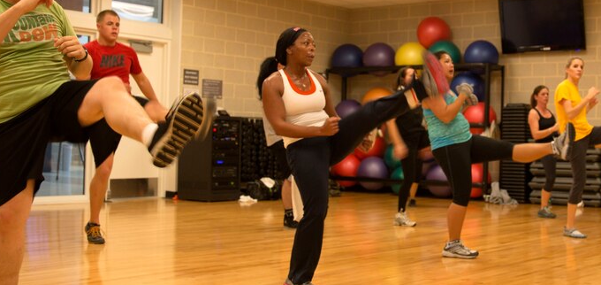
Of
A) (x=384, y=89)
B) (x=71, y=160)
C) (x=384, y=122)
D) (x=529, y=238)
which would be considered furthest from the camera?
(x=384, y=89)

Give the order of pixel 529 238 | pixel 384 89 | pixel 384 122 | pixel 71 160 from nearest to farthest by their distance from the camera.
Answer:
1. pixel 384 122
2. pixel 529 238
3. pixel 71 160
4. pixel 384 89

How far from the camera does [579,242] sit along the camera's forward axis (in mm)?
6492

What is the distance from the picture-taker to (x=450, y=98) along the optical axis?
5.23 metres

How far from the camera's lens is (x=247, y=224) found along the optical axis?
770cm

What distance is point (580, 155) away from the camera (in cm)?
677

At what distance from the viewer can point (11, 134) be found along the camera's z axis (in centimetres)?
303

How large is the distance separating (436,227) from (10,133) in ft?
17.1

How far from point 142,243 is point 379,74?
732cm

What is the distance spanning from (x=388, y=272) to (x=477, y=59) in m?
7.17

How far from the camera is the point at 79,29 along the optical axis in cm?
1003

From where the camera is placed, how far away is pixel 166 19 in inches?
436

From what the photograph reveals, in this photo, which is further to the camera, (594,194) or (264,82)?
(594,194)

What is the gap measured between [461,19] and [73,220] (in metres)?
6.98

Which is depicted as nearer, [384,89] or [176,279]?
[176,279]

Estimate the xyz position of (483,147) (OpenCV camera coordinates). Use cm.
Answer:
(119, 3, 507)

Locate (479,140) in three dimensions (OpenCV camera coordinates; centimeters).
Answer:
(116, -1, 508)

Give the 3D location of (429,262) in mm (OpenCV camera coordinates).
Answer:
(877, 813, 5335)

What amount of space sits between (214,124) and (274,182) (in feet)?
3.73

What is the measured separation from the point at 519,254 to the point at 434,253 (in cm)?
64

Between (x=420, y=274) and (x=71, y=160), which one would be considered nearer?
(x=420, y=274)

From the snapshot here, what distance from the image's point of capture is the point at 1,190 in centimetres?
304

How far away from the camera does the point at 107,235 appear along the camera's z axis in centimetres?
665
